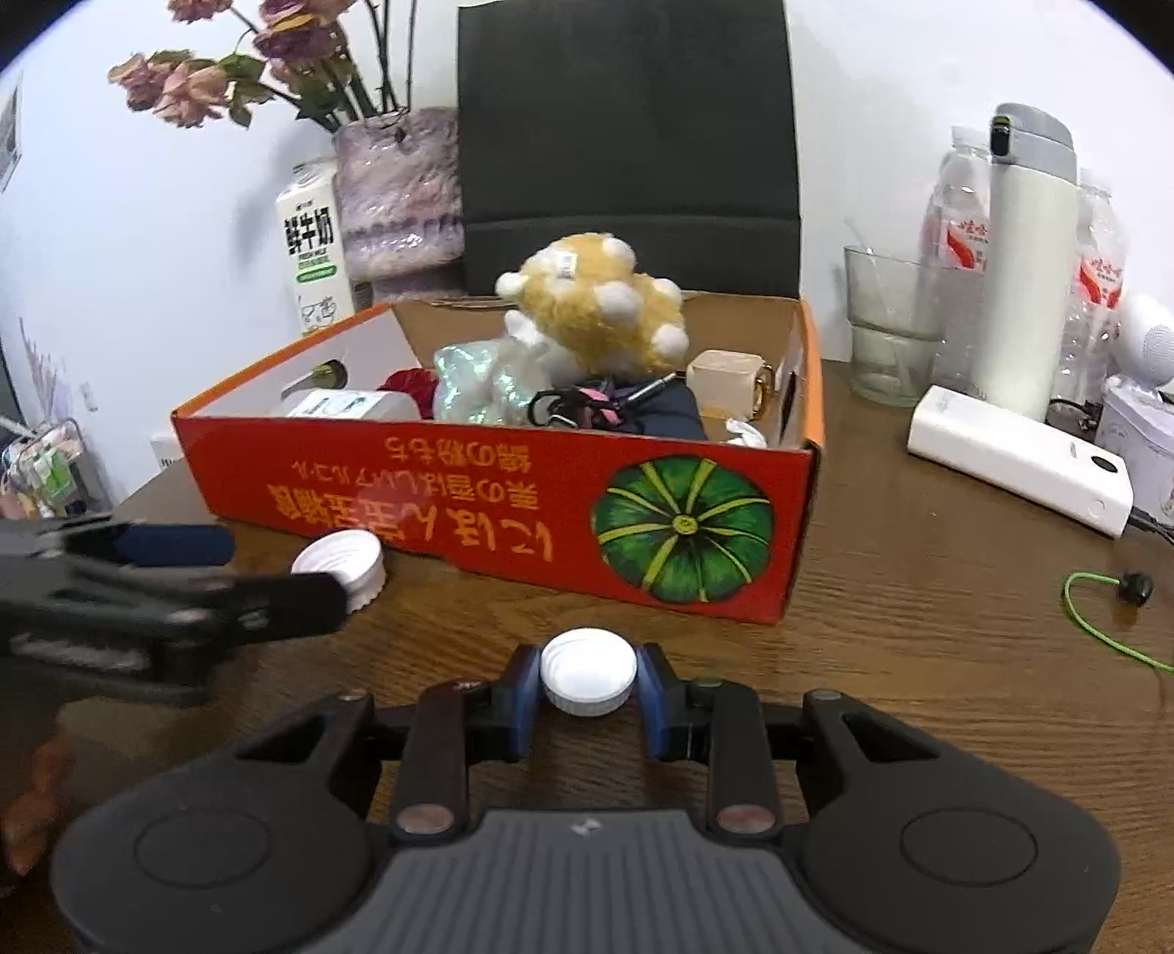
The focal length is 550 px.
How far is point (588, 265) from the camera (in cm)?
22.1
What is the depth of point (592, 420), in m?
0.229
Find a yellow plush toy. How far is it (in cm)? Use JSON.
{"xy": [596, 319], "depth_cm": 22.9}
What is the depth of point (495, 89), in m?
0.307
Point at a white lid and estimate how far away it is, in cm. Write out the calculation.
Location: (588, 667)
Edges: (588, 628), (588, 715)
Size in the image = 715 - 628 = 87 px
Actual size ≈ 2.5 cm
Depth = focal length * actual size / size in the image = 550 * 2.5 / 87 = 15.8 cm
